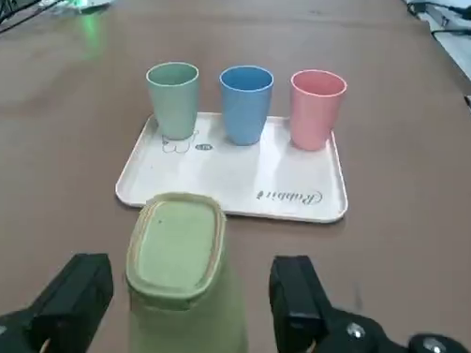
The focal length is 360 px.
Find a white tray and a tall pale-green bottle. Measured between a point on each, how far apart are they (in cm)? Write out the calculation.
White tray: pixel (271, 179), depth ≈ 51.1 cm
Tall pale-green bottle: pixel (187, 310), depth ≈ 13.8 cm
Gap in the image plane ≈ 9.0 cm
Depth gap = 51.1 - 13.8 = 37.3 cm
Straight-line distance = √(gap in the image plane² + depth gap²) = √(9.0² + 37.3²) = 38.4 cm
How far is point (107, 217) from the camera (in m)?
0.460
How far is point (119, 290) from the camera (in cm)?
37.9
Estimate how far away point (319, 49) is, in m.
0.864
